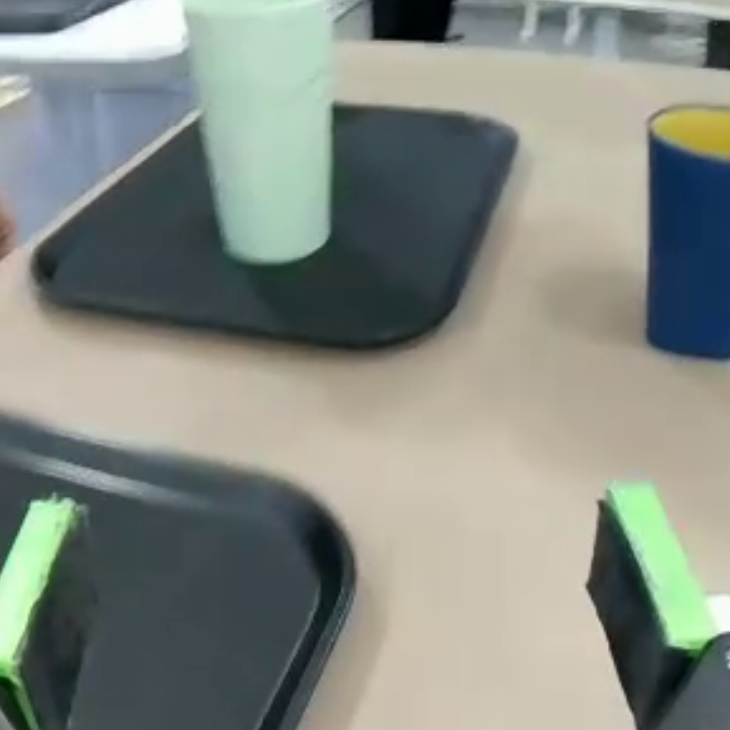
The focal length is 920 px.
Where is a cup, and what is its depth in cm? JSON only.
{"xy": [256, 34], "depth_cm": 47.4}
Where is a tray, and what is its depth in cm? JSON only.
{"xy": [223, 569], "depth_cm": 34.0}
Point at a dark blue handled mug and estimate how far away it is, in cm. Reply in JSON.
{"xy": [723, 165], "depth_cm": 38.8}
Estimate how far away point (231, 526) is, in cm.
36.0
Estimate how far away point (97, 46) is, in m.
1.05
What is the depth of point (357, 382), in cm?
44.9
